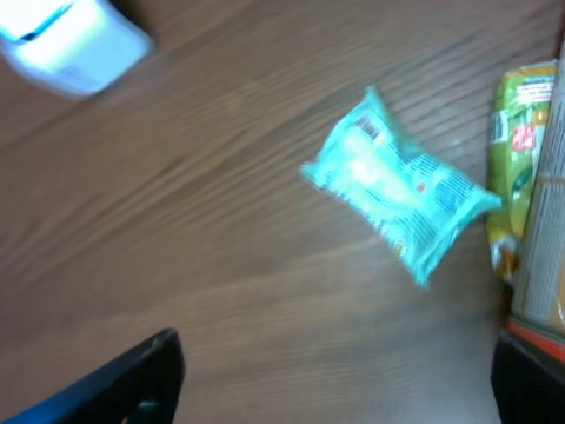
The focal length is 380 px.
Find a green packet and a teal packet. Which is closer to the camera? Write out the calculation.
Green packet: at (525, 87), depth ≈ 22.9 cm
Teal packet: at (418, 199), depth ≈ 25.7 cm
Depths: 22.9 < 25.7
Answer: green packet
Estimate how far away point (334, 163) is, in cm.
28.3
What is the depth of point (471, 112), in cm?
27.3
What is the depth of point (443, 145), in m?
0.28
